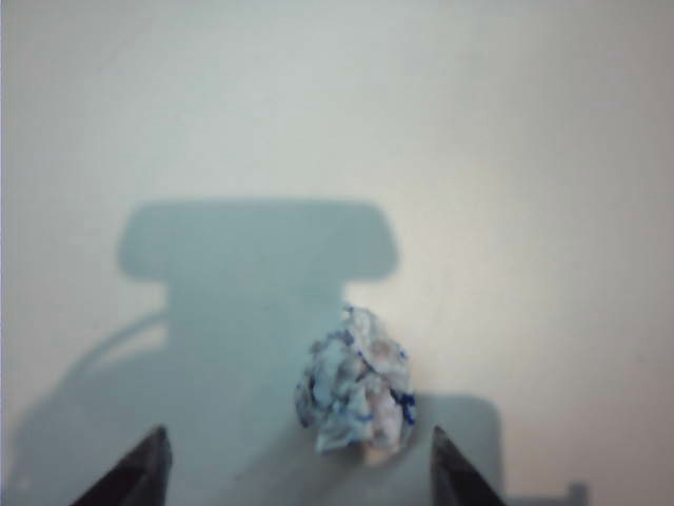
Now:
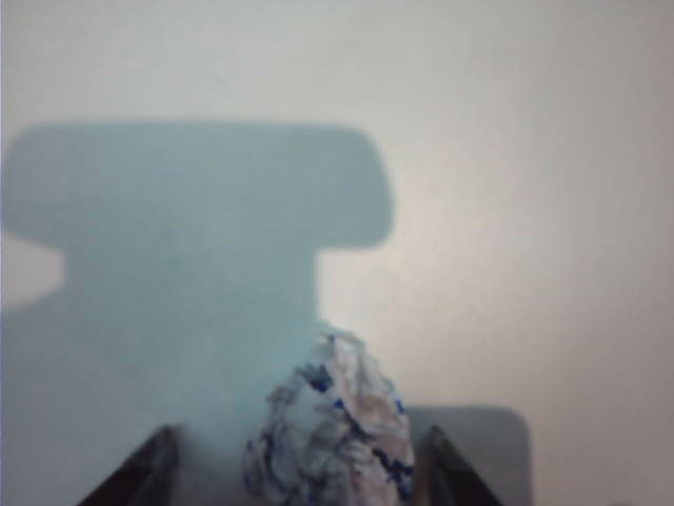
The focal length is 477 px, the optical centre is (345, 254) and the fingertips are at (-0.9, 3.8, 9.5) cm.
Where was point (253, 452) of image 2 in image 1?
[301, 388]
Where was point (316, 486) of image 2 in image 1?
[343, 402]
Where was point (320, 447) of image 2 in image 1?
[345, 378]
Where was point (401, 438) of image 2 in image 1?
[403, 374]
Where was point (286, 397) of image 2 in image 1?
[321, 348]
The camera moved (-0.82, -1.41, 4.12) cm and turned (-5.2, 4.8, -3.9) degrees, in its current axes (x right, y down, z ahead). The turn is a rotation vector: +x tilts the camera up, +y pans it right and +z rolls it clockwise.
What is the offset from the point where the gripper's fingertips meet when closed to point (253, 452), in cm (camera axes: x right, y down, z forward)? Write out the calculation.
Same point in image 1: (301, 388)
Lens distortion: small
Corrected for the turn = (301, 388) rotated by (5.2, -4.8, 3.9) degrees = (254, 339)
Shift in y = 339 − 452 = -113 px
Pixels from centre = 339 − 254 = 85 px
Depth = (focal length × move down − pixels from centre × move ahead) ÷ shift = (477 × (-1.41) − 85 × 4.12) ÷ (-113) = (-672.57 − 350.2) ÷ (-113) = -1022.77 ÷ (-113) = 9.1 cm
Right of the camera = (x − centre x) × depth ÷ focal length = (253 − 345) × 9.1 ÷ 477 = -1.8 cm
Down from the camera = (y − centre y) × depth ÷ focal length = (452 − 254) × 9.1 ÷ 477 = 3.8 cm
Offset = (right, down, depth) − fingertips = (-1.8, 3.8, 9.1) − (-0.9, 3.8, 9.5) = (-0.9, 0.0, -0.4) cm
Would the fingertips close on that exact spot? yes
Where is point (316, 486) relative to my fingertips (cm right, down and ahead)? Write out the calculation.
Same point in image 1: (343, 402)
Lens distortion: small
Corrected for the turn = (343, 402) rotated by (5.2, -4.8, 3.9) degrees = (295, 354)
Shift in y = 354 − 486 = -132 px
Pixels from centre = 354 − 254 = 100 px
Depth = (focal length × move down − pixels from centre × move ahead) ÷ shift = (477 × (-1.41) − 100 × 4.12) ÷ (-132) = (-672.57 − 412) ÷ (-132) = -1084.57 ÷ (-132) = 8.2 cm
Right of the camera = (x − centre x) × depth ÷ focal length = (316 − 345) × 8.2 ÷ 477 = -0.5 cm
Down from the camera = (y − centre y) × depth ÷ focal length = (486 − 254) × 8.2 ÷ 477 = 4.0 cm
Offset = (right, down, depth) − fingertips = (-0.5, 4.0, 8.2) − (-0.9, 3.8, 9.5) = (0.4, 0.2, -1.3) cm
Would the fingertips close on that exact spot? yes
